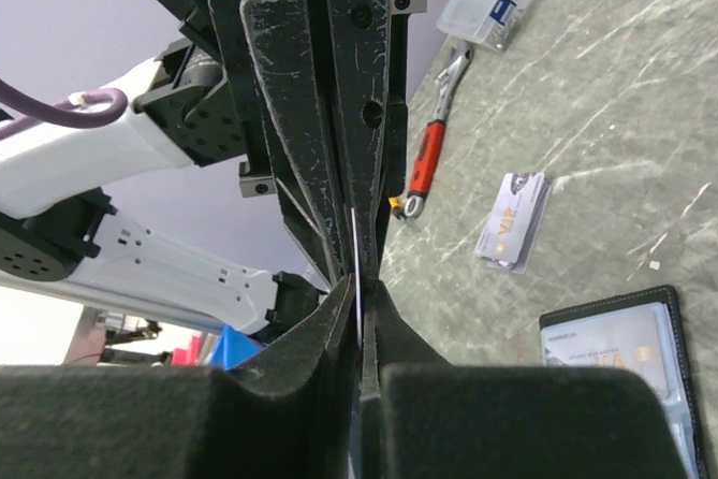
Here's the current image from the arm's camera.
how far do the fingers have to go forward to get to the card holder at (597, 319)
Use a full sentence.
Ignoring sideways offset, the card holder at (597, 319) is ahead of the fingertips along the gripper's axis by 7.9 cm.
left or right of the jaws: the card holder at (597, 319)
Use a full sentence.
To grasp the card holder at (597, 319), the jaws have to slide right.
